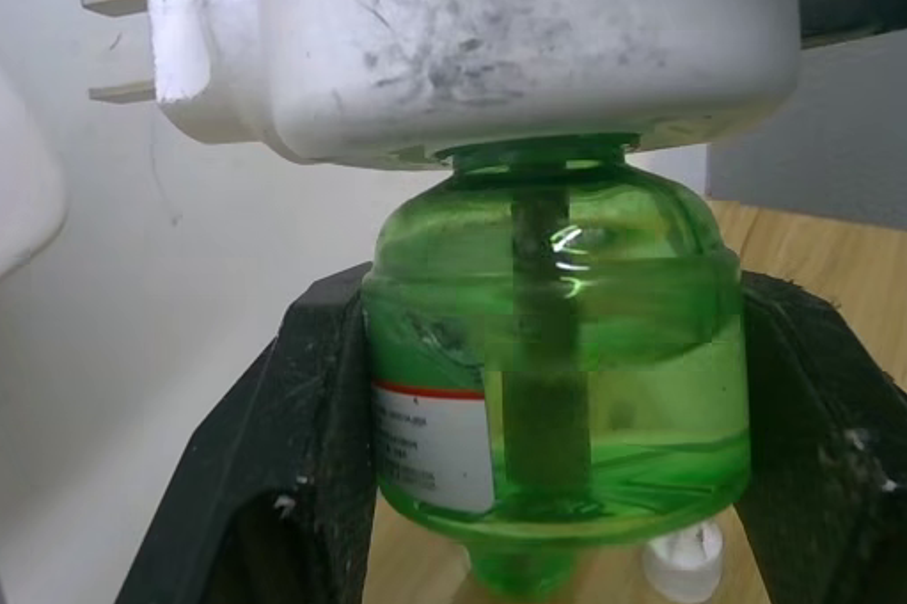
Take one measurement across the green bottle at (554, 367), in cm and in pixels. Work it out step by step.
Actual span ≈ 3.9 cm
Edges: (374, 383), (742, 351)
Span in pixels = √((742 - 374)² + (383 - 351)²) = 369 px
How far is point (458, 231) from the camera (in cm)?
6.9
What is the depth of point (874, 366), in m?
0.069
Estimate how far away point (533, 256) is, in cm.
6.6
